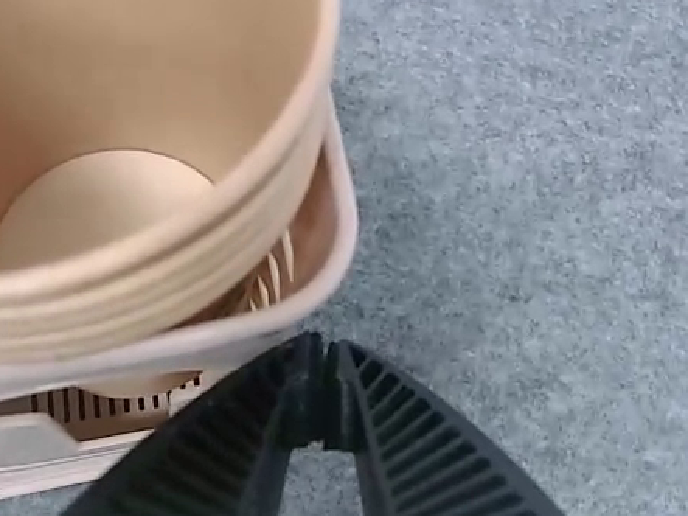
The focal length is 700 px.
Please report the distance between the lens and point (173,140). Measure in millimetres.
193 mm from the camera.
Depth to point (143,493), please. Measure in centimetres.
Approximately 9.1 cm.
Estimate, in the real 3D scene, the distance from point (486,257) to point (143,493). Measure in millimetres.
That's roughly 218 mm.
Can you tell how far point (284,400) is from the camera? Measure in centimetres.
11.4 cm, roughly.
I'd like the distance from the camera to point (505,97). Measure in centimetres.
The depth is 32.2 cm.
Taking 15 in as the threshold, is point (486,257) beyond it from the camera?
no
